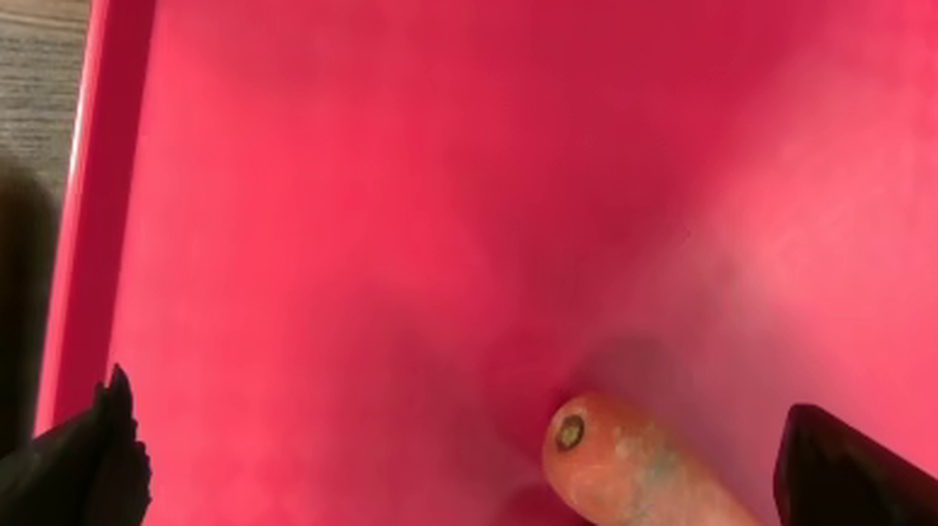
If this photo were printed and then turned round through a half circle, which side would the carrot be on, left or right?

left

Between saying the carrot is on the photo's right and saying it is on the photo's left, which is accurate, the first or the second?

the first

